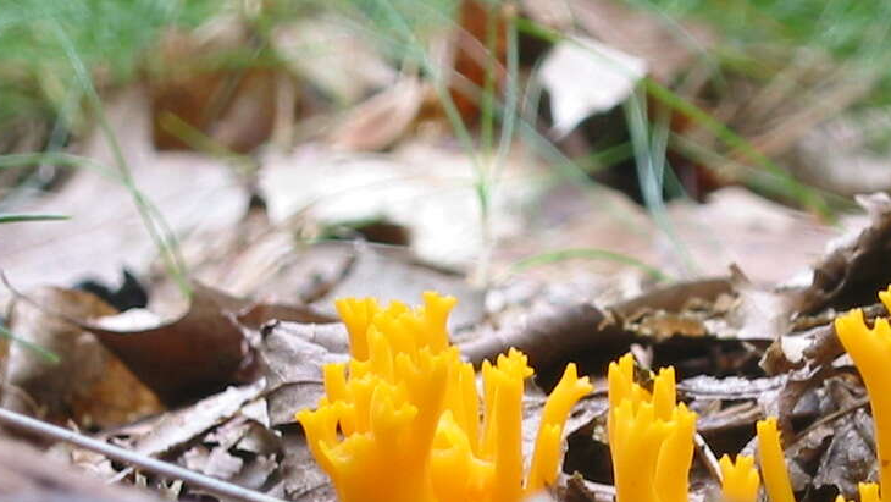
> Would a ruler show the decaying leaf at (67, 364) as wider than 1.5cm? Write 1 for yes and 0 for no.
1
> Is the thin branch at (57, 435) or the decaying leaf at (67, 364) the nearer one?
The thin branch
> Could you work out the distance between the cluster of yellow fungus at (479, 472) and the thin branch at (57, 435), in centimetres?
Approximately 4.6cm
